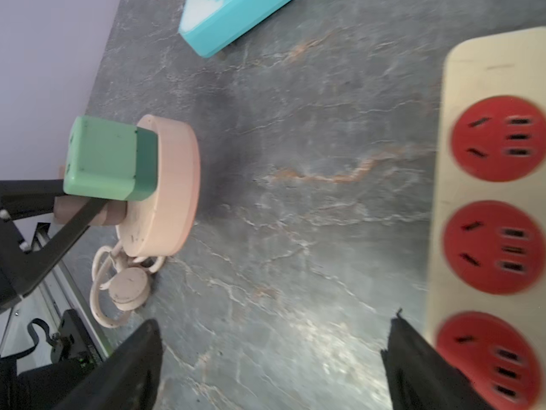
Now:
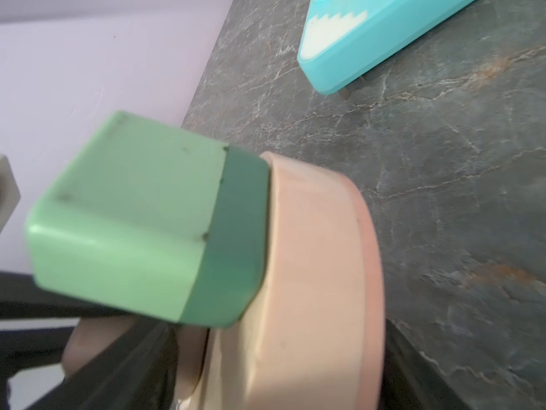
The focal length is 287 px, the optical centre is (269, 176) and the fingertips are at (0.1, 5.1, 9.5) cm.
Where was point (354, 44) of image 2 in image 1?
[218, 22]
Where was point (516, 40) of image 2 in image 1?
[311, 32]
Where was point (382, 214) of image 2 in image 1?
[237, 145]
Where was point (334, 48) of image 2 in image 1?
[204, 24]
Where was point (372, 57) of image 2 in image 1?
[232, 32]
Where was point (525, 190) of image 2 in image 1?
[300, 128]
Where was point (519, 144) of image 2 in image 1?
[302, 101]
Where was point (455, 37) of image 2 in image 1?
[286, 21]
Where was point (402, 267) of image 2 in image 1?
[244, 176]
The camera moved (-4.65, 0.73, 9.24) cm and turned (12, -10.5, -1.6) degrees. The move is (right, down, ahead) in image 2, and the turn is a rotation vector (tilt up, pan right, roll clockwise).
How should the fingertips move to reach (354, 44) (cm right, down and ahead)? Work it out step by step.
Same point in image 1: (218, 22)
Lens distortion: small
Without the rotation = (218, 22) rotated by (-12, 10.5, 1.6) degrees = (276, 94)
Disparity in x = 276 - 354 = -78 px
Pixels from centre = 276 - 269 = 7 px
Depth = (focal length × move right - pixels from centre × move ahead) / disparity = (287 × (-4.65) - 7 × 9.24) / (-78) = (-1334.55 - 64.68) / (-78) = -1399.23 / (-78) = 17.9 cm
Right of the camera ≈ 5.3 cm
Down from the camera ≈ -7.6 cm
From the fingertips = (right, down, depth) - fingertips = (5.3, -7.6, 17.9) - (0.1, 5.1, 9.5) = (5.2, -12.7, 8.4) cm
If I closed now, would that point be between the fingertips? no
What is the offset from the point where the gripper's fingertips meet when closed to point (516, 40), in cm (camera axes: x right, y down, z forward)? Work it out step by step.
Same point in image 1: (311, 32)
Lens distortion: small
Without the rotation = (311, 32) rotated by (-12, 10.5, 1.6) degrees = (365, 98)
Disparity in x = 365 - 516 = -151 px
Pixels from centre = 365 - 269 = 96 px
Depth = (focal length × move right - pixels from centre × move ahead) / disparity = (287 × (-4.65) - 96 × 9.24) / (-151) = (-1334.55 - 887.04) / (-151) = -2221.59 / (-151) = 14.7 cm
Right of the camera ≈ 12.7 cm
Down from the camera ≈ -6.5 cm
From the fingertips = (right, down, depth) - fingertips = (12.7, -6.5, 14.7) - (0.1, 5.1, 9.5) = (12.6, -11.6, 5.2) cm
If I closed now, would that point be between the fingertips? no
